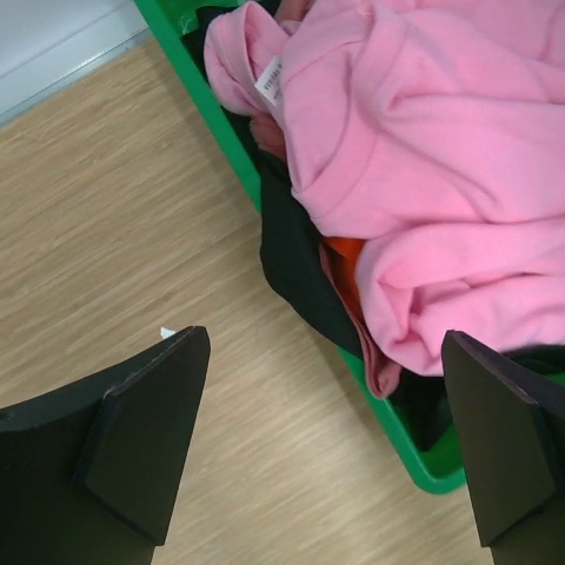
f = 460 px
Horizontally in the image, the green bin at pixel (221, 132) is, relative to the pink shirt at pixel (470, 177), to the left.
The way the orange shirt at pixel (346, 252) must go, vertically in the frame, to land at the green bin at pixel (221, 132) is up.
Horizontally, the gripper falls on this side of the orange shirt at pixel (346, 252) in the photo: left
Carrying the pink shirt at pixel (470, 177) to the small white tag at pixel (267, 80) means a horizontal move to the left in the frame.
